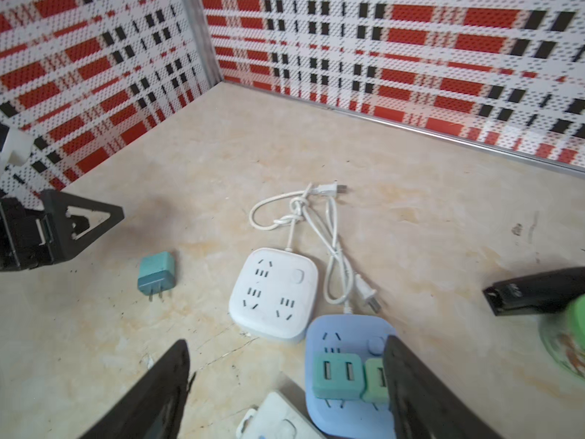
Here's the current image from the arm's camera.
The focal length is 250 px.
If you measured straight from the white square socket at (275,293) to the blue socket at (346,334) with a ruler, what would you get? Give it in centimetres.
8.8 cm
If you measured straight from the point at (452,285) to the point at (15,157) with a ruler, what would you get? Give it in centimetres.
51.4 cm
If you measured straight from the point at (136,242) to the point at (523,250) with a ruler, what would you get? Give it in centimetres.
56.2 cm
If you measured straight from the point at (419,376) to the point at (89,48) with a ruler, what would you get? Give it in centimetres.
72.1 cm
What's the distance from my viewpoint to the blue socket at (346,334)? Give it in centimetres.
26.5 cm
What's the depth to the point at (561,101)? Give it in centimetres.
40.9 cm
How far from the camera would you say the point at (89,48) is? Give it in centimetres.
48.4 cm
